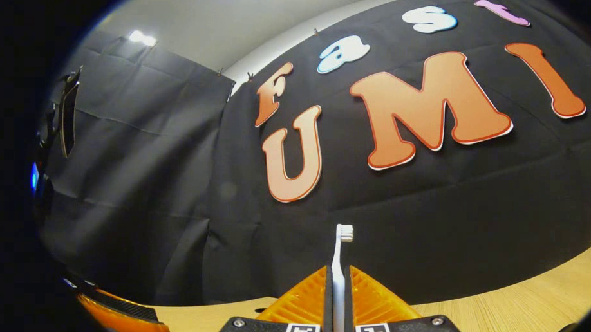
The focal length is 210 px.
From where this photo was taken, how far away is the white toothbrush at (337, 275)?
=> 12.2 centimeters
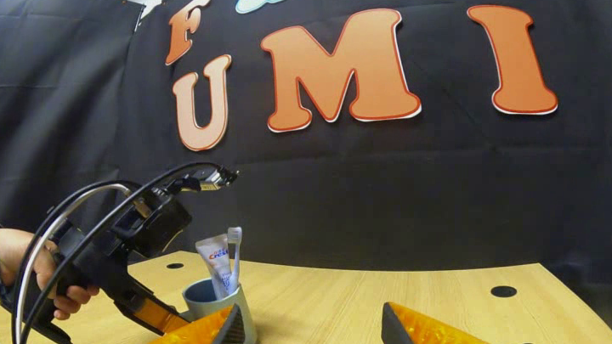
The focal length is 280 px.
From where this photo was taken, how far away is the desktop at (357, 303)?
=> 43.9 centimeters
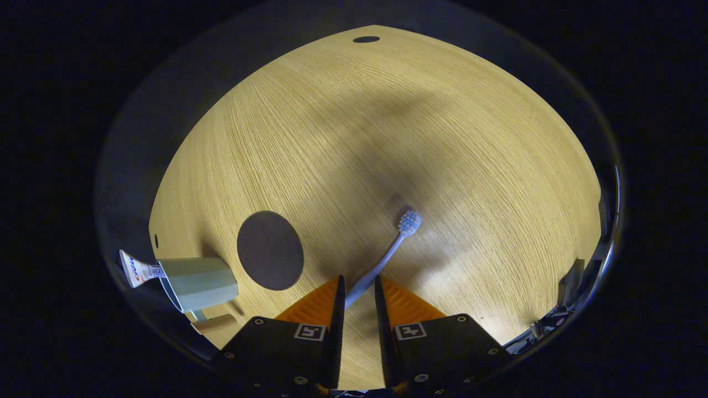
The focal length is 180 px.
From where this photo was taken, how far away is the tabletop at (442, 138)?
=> 14.3 centimeters
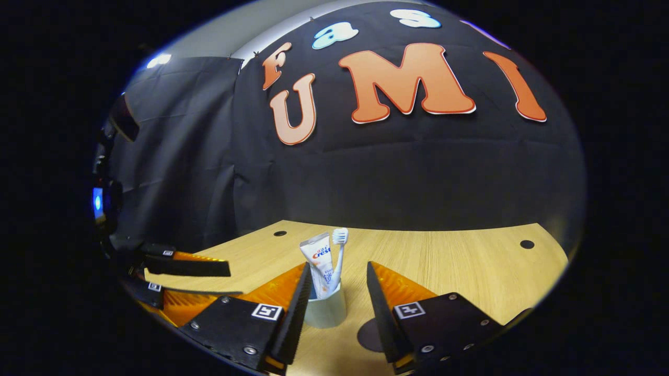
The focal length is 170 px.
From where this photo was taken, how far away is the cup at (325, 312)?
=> 15.7 centimeters
